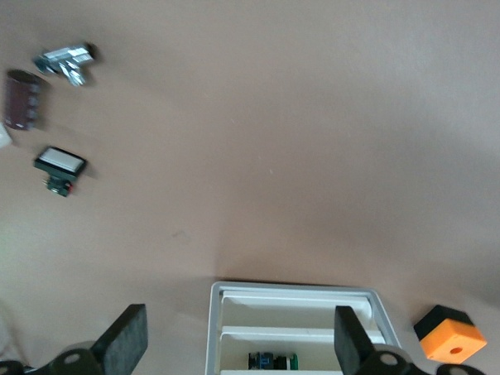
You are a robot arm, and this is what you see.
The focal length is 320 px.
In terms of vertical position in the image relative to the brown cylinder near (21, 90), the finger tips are further down.
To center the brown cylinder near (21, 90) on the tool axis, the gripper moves 24.9 cm to the left and 16.7 cm up.
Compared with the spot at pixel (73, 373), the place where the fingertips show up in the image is higher.
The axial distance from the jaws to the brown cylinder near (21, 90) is 19.5 cm.
